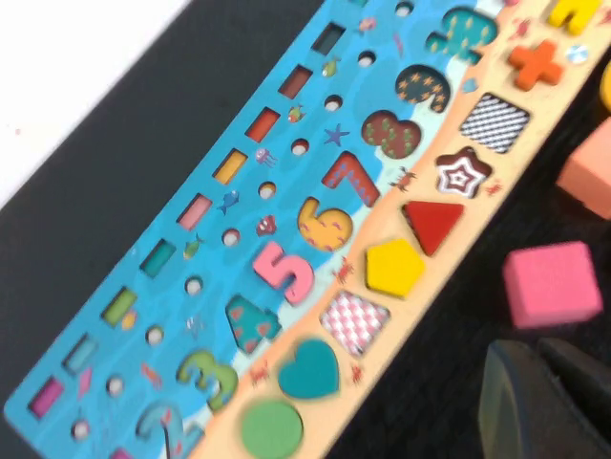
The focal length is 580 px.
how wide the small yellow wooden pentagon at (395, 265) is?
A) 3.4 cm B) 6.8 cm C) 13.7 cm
A)
